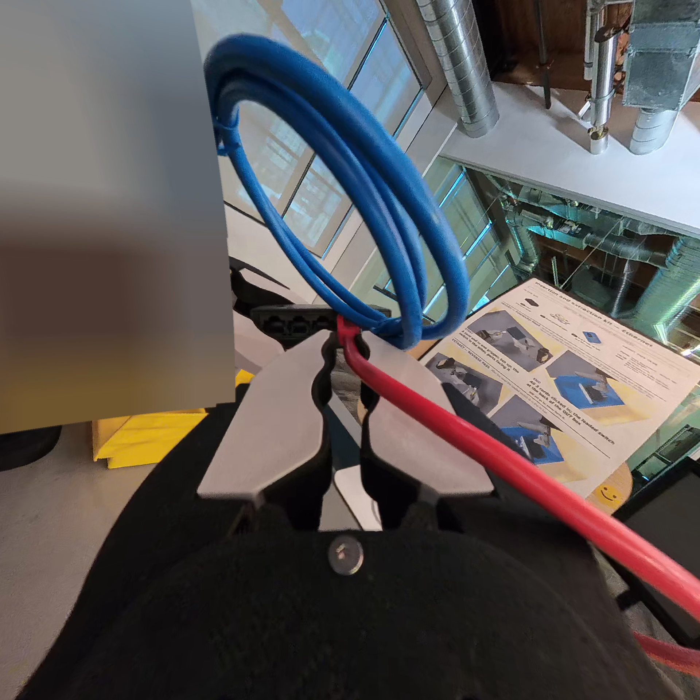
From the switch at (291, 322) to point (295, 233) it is 336.1 centimeters.
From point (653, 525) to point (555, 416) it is 59.5 centimeters.
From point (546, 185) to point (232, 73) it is 332.4 centimeters.
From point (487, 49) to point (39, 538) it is 425.5 centimeters.
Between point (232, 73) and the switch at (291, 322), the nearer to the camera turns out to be point (232, 73).
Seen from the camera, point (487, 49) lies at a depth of 279.5 centimeters.
